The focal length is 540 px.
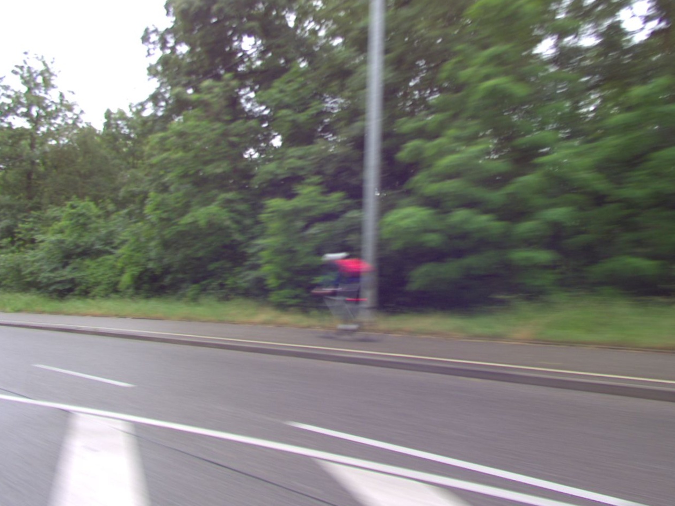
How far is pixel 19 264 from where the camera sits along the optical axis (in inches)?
1071

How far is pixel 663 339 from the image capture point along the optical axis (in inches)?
341

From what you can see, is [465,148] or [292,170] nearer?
[465,148]

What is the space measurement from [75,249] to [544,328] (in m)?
21.8

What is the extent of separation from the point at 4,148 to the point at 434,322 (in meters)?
41.8

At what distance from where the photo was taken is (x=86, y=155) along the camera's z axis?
3410 centimetres

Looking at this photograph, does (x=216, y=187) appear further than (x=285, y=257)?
Yes

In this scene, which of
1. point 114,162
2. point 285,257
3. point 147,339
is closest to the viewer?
point 147,339

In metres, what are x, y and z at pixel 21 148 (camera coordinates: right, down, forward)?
(-24.47, -7.86, 41.08)

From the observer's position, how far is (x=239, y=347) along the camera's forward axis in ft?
33.4

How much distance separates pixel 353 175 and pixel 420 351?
899 cm

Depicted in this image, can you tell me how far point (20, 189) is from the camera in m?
37.0

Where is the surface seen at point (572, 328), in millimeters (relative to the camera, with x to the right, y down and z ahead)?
(4249, 1325, 9766)

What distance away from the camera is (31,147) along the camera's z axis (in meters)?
37.1

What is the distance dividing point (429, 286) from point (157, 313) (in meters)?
9.62

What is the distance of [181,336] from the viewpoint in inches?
495

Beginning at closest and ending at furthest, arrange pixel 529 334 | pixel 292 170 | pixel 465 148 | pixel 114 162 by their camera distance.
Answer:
1. pixel 529 334
2. pixel 465 148
3. pixel 292 170
4. pixel 114 162

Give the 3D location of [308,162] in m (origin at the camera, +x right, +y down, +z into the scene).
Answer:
(-0.93, -2.82, 17.17)

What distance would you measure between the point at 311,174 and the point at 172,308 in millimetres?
6733

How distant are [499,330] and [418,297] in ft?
11.5

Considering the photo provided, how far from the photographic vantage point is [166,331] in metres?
13.7

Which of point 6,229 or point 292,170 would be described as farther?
point 6,229

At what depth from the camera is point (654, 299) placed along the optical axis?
11646 millimetres
